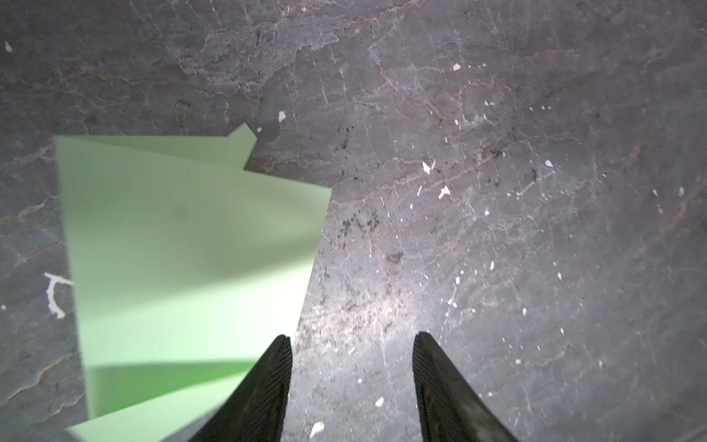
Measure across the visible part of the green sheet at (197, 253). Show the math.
Physical size ≈ 16.7 cm
Edges: (191, 137), (206, 411)
Apparent size = sqrt((206 - 191)^2 + (411 - 137)^2) = 274 px
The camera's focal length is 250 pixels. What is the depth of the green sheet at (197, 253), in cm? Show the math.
Depth = focal length * physical size / apparent size = 250 * 16.7 / 274 = 15.2 cm
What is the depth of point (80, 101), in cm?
13.2
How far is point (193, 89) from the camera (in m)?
0.14
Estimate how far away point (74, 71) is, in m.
0.13
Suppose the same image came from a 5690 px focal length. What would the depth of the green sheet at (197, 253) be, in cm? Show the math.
Depth = focal length * physical size / apparent size = 5690 * 16.7 / 274 = 346.8 cm
